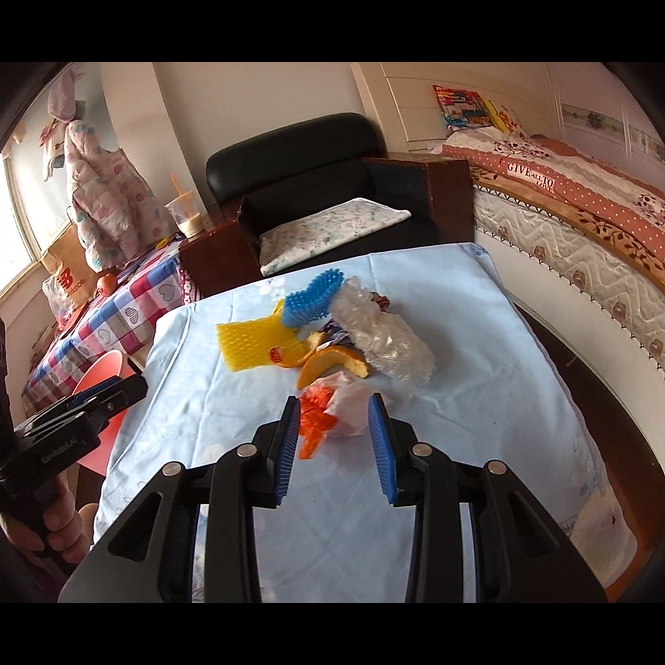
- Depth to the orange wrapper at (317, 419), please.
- I'd estimate 169 millimetres.
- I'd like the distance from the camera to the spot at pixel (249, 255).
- It's roughly 616 millimetres from the lens.
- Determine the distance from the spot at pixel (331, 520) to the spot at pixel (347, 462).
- Just about 48 millimetres.
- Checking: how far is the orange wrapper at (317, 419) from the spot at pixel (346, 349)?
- Looks like 71 millimetres.
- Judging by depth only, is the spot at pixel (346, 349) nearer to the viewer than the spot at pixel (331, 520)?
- No.
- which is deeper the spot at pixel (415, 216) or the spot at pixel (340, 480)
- The spot at pixel (415, 216) is farther.
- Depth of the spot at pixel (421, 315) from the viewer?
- 263 millimetres.
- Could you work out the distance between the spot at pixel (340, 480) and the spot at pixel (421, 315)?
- About 183 millimetres apart.
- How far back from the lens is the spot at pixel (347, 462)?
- Roughly 176 millimetres.
